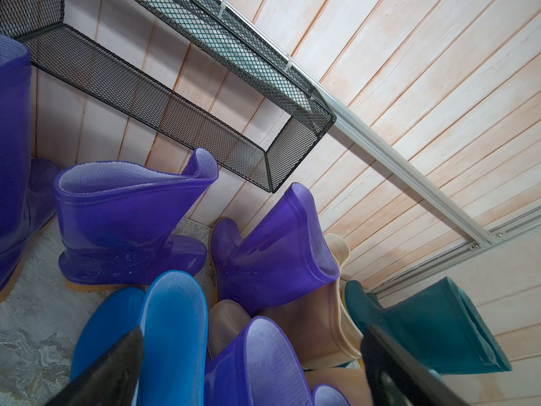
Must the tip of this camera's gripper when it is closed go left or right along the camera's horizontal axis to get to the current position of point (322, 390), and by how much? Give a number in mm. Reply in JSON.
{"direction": "right", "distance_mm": 54}

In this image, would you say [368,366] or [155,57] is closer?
[368,366]

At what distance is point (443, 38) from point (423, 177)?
25.2 centimetres

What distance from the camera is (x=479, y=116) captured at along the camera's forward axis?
473 mm

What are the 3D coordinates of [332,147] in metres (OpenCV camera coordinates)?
(0.127, -0.108, 0.489)

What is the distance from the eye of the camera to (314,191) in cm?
55.8

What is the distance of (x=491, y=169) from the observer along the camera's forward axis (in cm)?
56.1

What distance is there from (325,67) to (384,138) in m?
0.191

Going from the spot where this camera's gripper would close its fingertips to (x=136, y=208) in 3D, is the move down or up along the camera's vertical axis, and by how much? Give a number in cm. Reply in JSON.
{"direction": "up", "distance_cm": 4.8}

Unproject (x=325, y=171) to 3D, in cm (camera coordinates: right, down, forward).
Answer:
(12.0, -6.6, 52.3)

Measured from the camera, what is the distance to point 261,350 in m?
0.172

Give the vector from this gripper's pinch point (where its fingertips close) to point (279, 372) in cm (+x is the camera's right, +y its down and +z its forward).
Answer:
(1.4, 6.7, 7.5)

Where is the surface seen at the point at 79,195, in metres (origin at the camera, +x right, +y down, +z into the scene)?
(-0.140, -0.006, 0.155)

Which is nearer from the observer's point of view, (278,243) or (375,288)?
(278,243)

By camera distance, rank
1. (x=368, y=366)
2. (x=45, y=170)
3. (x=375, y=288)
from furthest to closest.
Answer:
(x=375, y=288) > (x=45, y=170) > (x=368, y=366)

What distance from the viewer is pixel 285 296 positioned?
1.066ft

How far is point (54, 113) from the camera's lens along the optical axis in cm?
36.9

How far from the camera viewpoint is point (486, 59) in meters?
0.411

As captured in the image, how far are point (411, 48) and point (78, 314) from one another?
2.092ft

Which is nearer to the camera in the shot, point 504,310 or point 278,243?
point 278,243

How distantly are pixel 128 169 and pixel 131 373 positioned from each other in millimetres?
157

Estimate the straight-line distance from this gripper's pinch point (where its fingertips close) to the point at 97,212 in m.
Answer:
0.169

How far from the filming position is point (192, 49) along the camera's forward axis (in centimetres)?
34.4

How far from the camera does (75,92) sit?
0.355 m

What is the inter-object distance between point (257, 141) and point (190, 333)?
0.363 metres

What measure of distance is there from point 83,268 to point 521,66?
2.474 feet

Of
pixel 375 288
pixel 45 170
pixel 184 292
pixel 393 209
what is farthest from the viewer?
pixel 375 288
